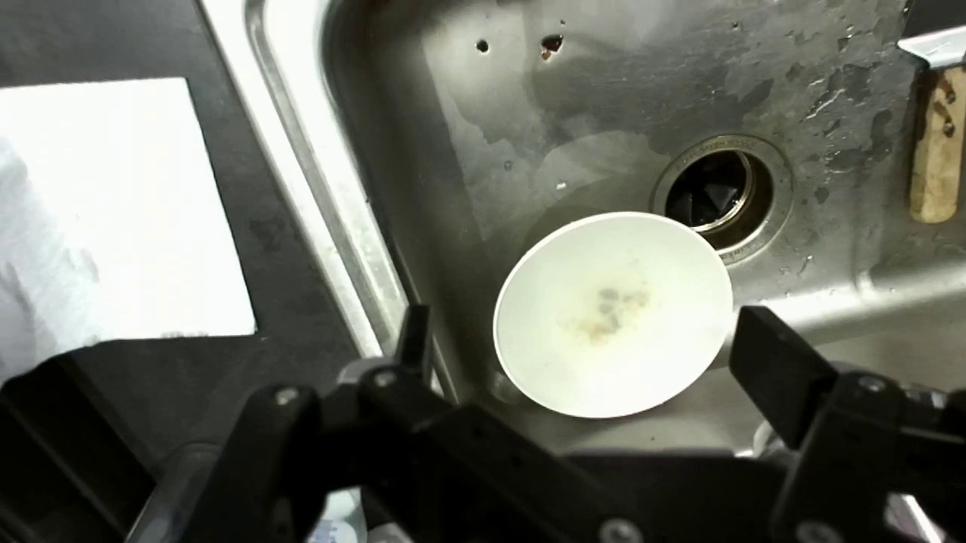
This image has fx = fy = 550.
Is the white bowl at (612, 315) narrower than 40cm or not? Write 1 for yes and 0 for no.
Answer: 1
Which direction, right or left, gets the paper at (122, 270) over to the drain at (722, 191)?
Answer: right
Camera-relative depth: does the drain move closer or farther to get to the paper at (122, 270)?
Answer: closer
